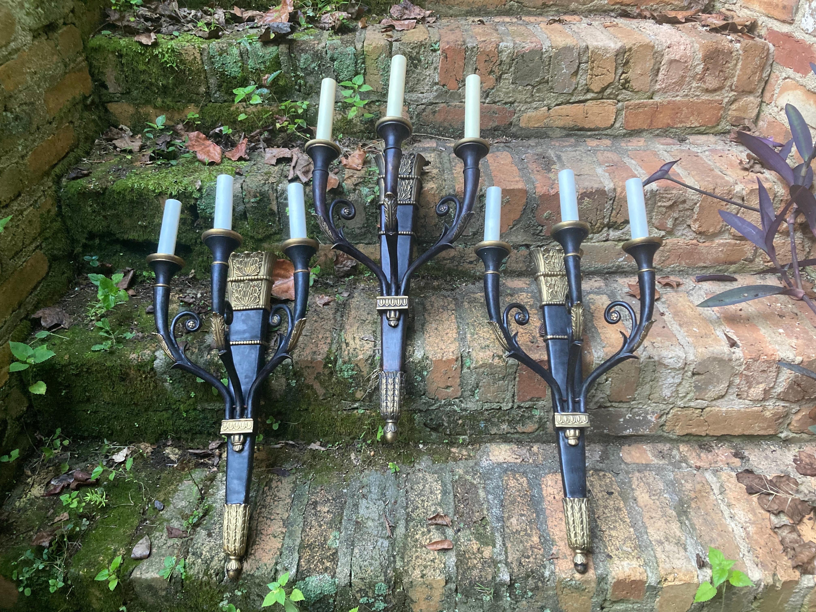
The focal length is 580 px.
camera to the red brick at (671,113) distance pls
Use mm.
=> Roughly 1258 mm.
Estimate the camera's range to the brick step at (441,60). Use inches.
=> Roughly 48.2 in.
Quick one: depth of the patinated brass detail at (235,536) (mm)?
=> Roughly 843 mm.
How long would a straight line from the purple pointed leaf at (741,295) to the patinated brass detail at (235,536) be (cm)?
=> Roughly 90.7 cm.
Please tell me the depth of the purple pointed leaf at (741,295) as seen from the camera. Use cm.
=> Roughly 99.3 cm.
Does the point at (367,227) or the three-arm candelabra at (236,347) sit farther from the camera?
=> The point at (367,227).
